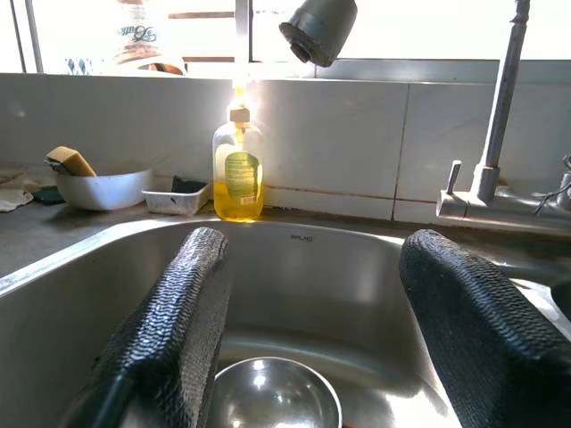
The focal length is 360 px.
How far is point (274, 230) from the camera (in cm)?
49.7
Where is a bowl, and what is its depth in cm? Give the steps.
Position in the image: (103, 192)
Edges: (60, 193), (142, 189)
Apparent span = sqrt((142 - 60)^2 + (193 - 189)^2) = 82 px
Real span ≈ 11.1 cm
Distance from the camera = focal length * real span / apparent span = 360 * 11.1 / 82 = 48.7 cm
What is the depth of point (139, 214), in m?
0.502
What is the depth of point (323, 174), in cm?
52.0
